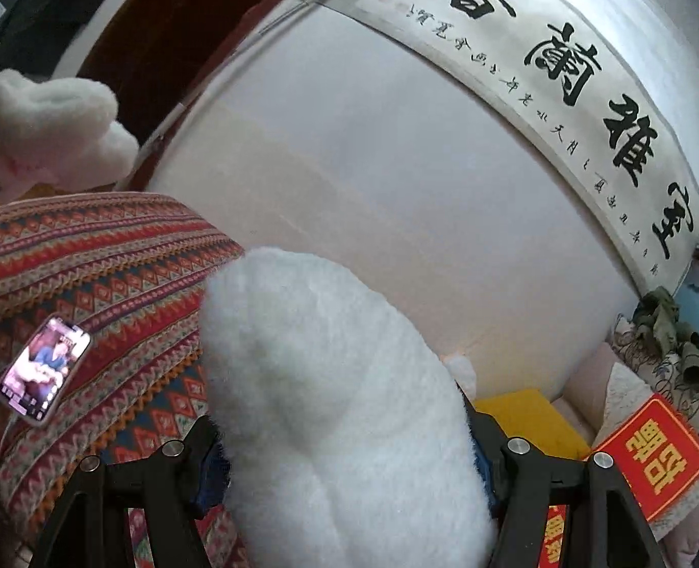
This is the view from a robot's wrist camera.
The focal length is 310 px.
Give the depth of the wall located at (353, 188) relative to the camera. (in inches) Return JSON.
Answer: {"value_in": 37.1}
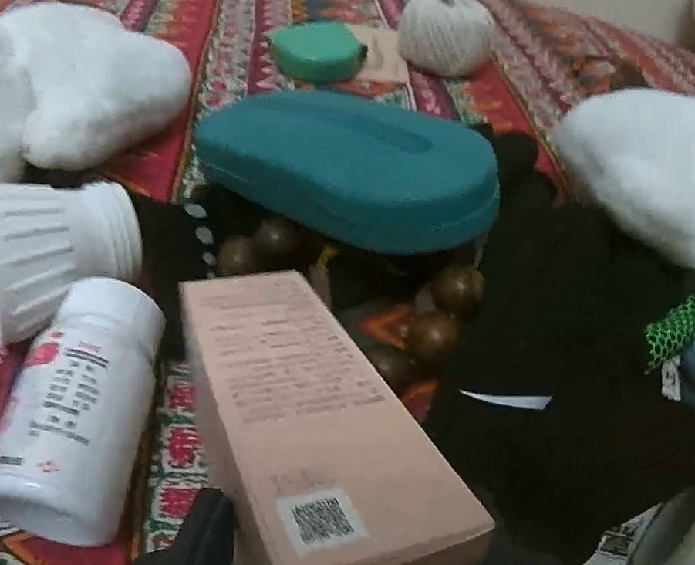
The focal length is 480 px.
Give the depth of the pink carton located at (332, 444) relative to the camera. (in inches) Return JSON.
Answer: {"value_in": 3.8}
